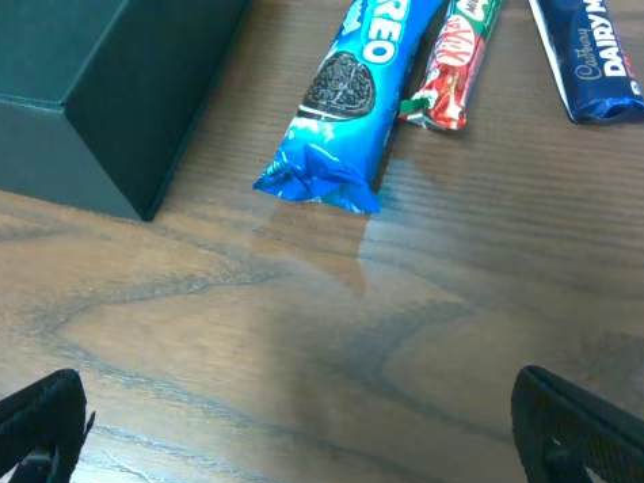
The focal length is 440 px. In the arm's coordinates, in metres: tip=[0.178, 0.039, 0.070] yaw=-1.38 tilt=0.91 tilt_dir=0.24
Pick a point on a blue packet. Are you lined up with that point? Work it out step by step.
Blue packet: pixel (598, 87)
Going straight down, the gripper lands at: (304, 432)
Gap right in the image ≈ 0.144 m
Gap up in the image ≈ 0.153 m
Image right, in the arm's axes = (cos(yaw), sin(yaw)) = (cos(-1.38), sin(-1.38)) = (0.190, -0.982)
Image up, in the arm's axes = (-sin(yaw), cos(yaw)) = (0.982, 0.190)
Move = gap right × image right + gap up × image up = 0.144 × (0.190, -0.982) + 0.153 × (0.982, 0.190) = (0.178, -0.112) m
Target = tip + move = (0.178, 0.039) + (0.178, -0.112) = (0.356, -0.073) m
Distance to move = √(0.178² + (-0.112)²) = 0.210 m
Lined up (within 0.02 m)? 0.210 ≥ 0.02, so no
